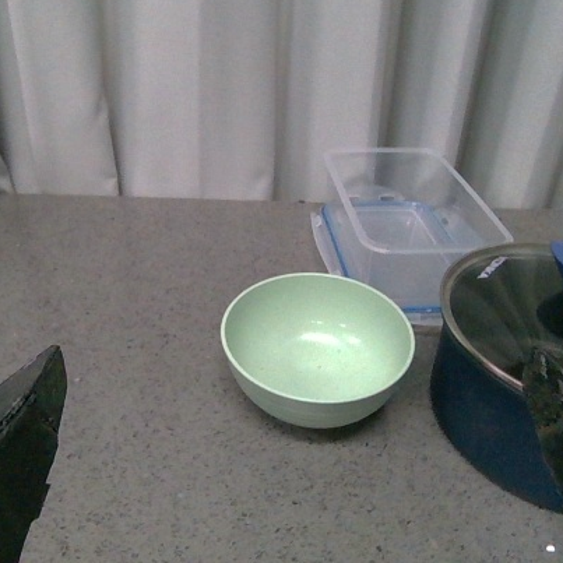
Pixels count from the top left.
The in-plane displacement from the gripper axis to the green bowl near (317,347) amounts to 5.6 cm to the right and 23.6 cm down.
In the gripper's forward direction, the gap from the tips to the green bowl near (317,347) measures 27.0 cm.
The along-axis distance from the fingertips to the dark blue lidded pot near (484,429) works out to 16.3 cm.
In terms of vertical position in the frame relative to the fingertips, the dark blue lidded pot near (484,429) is further down.
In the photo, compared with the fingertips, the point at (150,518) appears lower.
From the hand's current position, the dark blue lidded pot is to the right.
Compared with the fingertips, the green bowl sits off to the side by 5.6 cm to the right.
